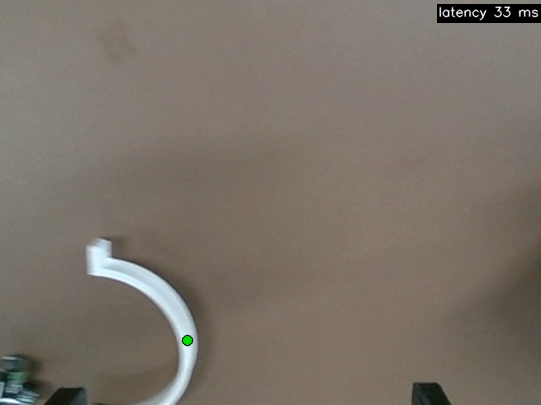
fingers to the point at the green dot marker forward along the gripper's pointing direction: 311 mm
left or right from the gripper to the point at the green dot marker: left
